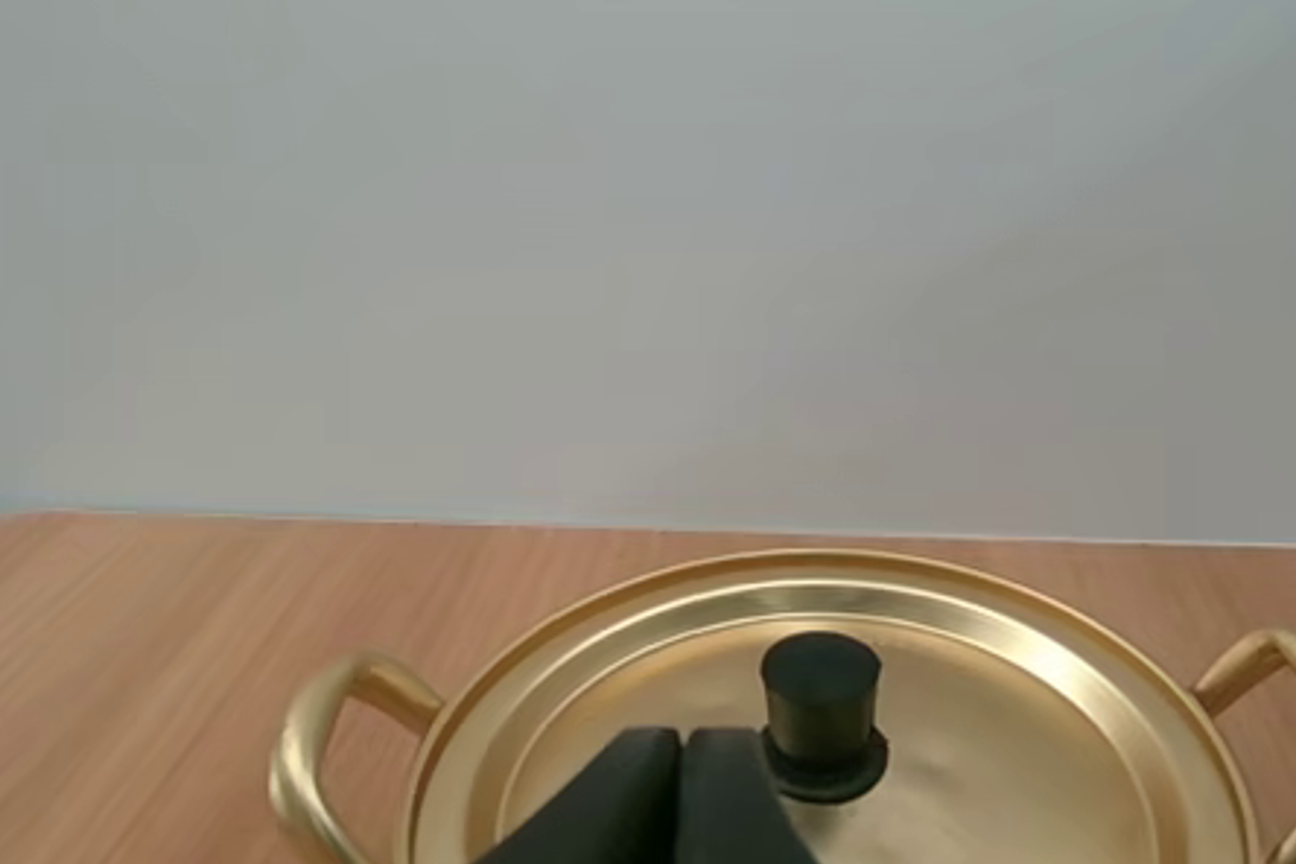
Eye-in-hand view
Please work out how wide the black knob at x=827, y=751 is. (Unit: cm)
I'd estimate 2.0cm.
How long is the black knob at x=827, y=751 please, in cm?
About 3.2cm.
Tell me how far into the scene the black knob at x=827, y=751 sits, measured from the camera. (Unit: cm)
It's roughly 21.5cm from the lens.
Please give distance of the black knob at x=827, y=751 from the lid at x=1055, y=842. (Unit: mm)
approx 47mm
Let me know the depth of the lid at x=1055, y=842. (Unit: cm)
The depth is 21.7cm.
